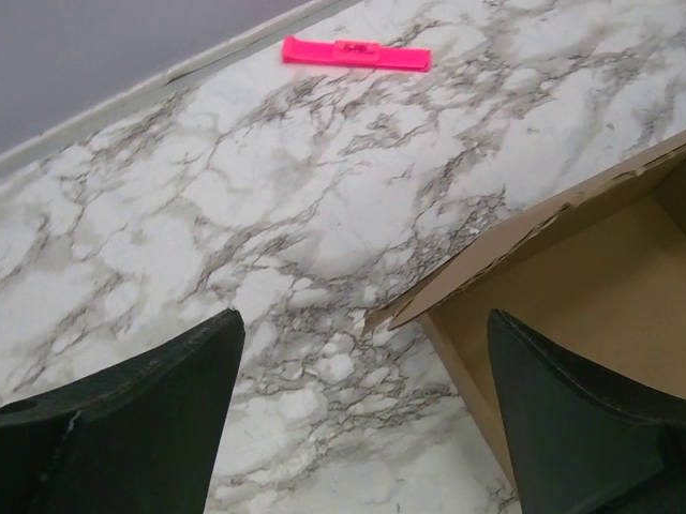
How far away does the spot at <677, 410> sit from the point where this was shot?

I'd estimate 0.066 m.

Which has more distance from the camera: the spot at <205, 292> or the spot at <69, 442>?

That's the spot at <205, 292>.

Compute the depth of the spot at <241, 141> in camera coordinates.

It's 0.481 m away.

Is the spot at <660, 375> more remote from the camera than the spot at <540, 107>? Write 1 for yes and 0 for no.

0

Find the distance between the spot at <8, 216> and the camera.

Roughly 0.478 m from the viewpoint.

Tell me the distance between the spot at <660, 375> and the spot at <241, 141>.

0.440 m

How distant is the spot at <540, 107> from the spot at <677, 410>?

0.458 m

